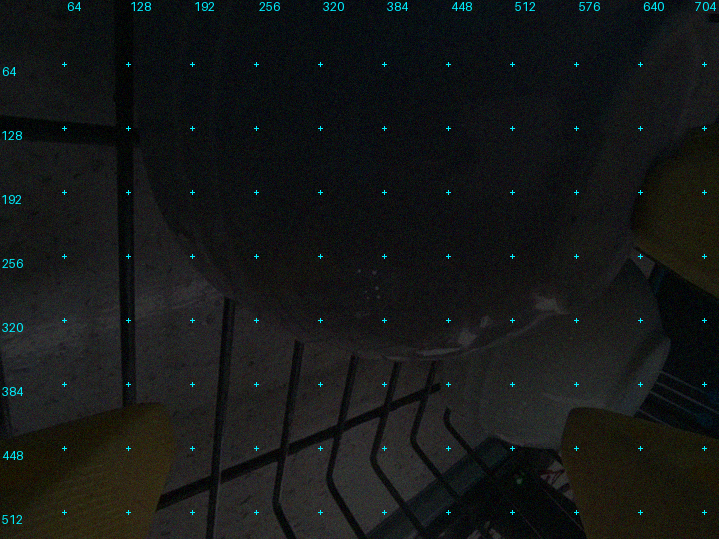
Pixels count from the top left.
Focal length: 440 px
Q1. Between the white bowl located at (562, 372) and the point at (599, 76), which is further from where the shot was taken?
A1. the white bowl located at (562, 372)

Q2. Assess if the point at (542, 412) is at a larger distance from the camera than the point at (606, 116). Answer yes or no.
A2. yes

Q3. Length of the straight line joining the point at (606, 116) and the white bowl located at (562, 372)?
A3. 14.2 centimetres

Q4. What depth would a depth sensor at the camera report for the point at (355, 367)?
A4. 19.8 centimetres

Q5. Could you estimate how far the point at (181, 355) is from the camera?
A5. 14.3 centimetres

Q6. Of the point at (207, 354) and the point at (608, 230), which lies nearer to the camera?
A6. the point at (608, 230)

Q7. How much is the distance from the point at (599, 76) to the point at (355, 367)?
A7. 15.9 centimetres

